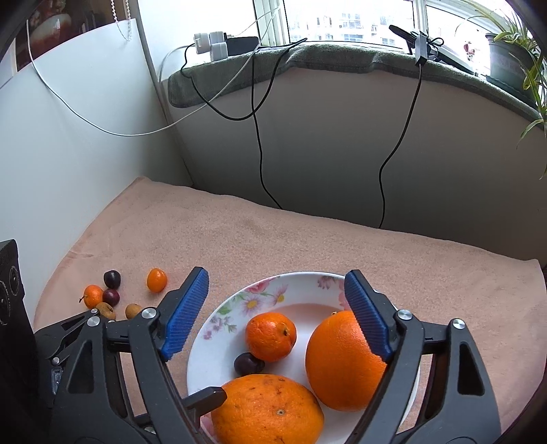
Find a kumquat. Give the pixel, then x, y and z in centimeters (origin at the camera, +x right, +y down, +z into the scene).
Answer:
(156, 280), at (-13.5, 7.4, 20.6)

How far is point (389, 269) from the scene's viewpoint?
7.58 inches

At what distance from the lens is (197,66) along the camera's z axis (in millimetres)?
320

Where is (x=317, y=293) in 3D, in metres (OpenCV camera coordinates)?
(0.036, 0.066, 0.168)

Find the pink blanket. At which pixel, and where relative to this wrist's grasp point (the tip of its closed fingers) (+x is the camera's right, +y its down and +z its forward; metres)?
(274, 232), offset (-0.002, -0.016, 0.124)

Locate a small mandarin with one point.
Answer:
(93, 295)

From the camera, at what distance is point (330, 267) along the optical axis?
0.686 feet

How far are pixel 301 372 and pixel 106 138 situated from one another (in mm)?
505

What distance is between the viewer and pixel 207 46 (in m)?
0.301

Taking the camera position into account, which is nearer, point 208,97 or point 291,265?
point 291,265

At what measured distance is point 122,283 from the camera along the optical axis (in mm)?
225

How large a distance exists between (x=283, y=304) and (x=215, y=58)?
1.401 feet

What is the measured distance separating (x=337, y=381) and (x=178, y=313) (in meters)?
0.095

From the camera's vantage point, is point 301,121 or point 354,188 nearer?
point 301,121

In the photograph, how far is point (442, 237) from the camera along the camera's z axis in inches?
12.96

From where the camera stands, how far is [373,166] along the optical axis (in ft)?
1.022

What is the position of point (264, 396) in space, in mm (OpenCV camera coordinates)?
(-6, 105, 89)

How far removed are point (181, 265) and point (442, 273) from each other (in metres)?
0.307

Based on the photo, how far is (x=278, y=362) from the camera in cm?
14.7

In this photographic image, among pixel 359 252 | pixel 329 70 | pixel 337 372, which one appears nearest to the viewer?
pixel 337 372
